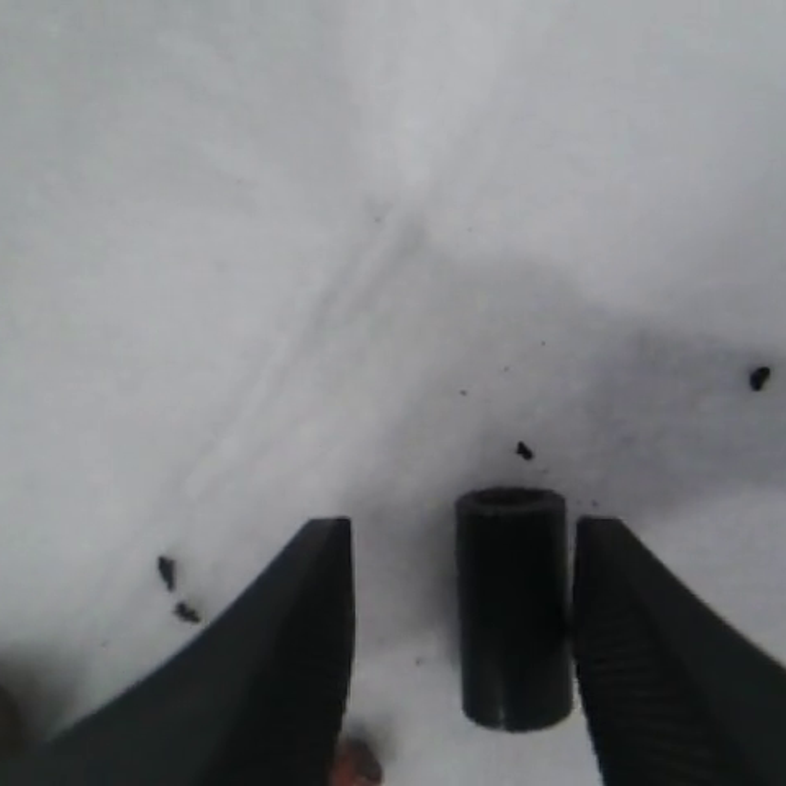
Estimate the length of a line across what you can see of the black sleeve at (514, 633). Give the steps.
Real span ≈ 3.6 cm
Edges: (509, 486), (518, 730)
Span in the image = √((518 − 509)² + (730 − 486)²) = 244 px
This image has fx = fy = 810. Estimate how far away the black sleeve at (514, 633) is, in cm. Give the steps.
Distance = focal length × real span / span in the image = 810 × 3.6 / 244 = 12.0 cm
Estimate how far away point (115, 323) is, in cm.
13.0
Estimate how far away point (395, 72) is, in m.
0.133
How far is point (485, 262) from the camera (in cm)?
13.5
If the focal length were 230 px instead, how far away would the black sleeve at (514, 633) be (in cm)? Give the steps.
Distance = focal length × real span / span in the image = 230 × 3.6 / 244 = 3.4 cm
